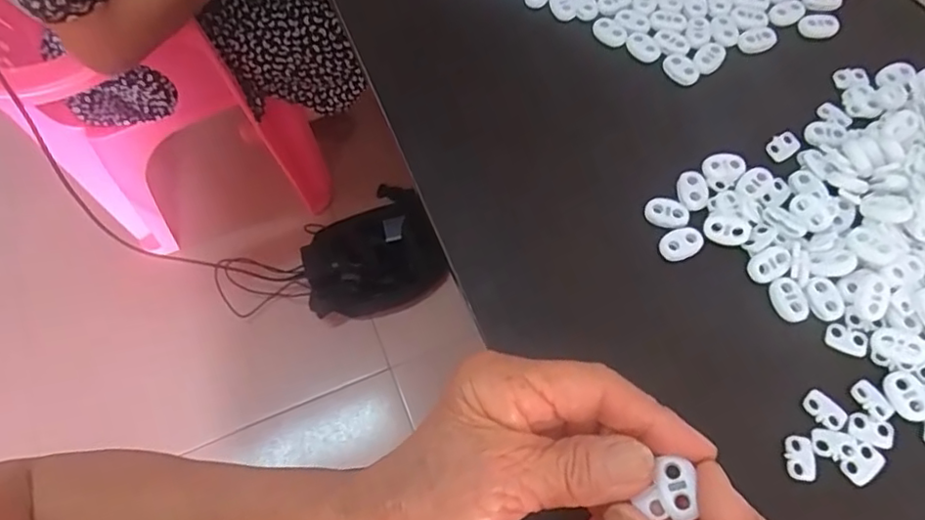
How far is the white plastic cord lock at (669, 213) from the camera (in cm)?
31.7
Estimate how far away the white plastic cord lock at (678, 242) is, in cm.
31.1
